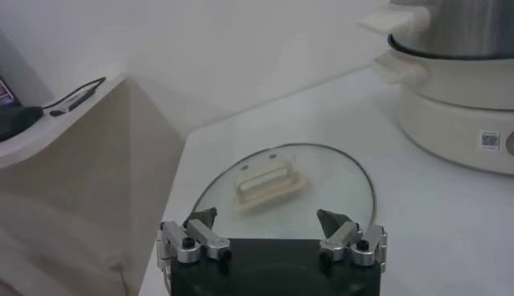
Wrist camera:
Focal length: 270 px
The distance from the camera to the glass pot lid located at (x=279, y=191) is 36.6 centimetres.
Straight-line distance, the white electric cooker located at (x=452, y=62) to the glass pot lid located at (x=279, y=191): 24.3 centimetres.
